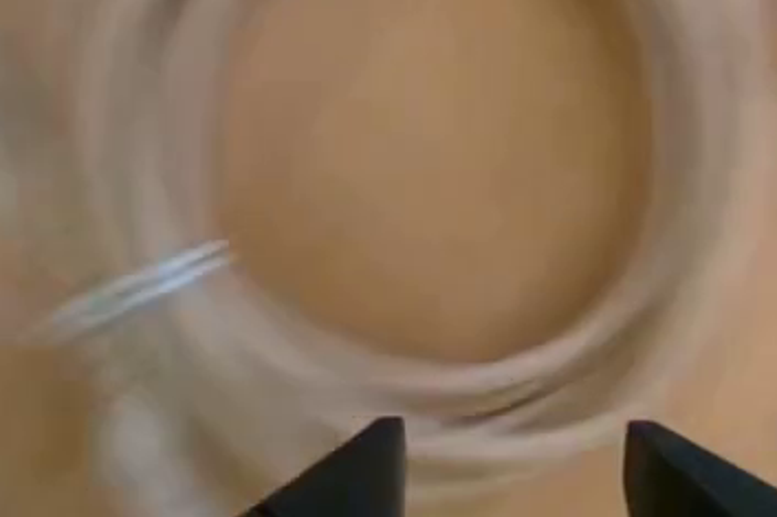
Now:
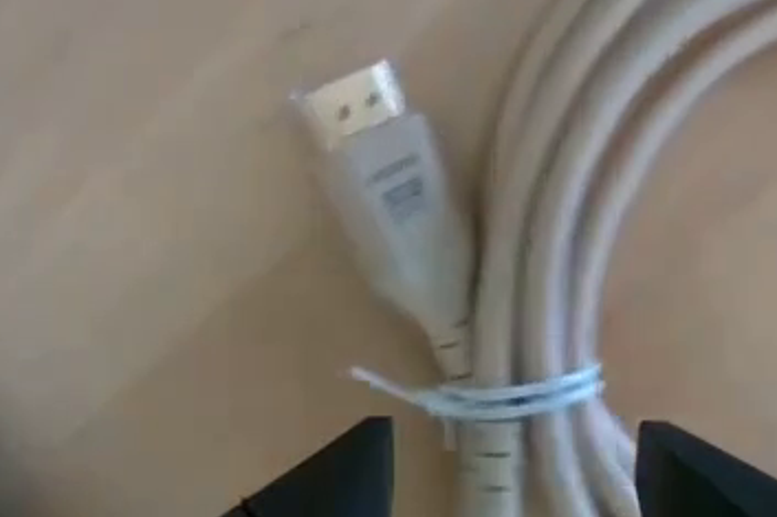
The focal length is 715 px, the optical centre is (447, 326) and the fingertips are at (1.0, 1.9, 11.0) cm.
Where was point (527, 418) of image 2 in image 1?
[161, 301]
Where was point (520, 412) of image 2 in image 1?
[149, 300]
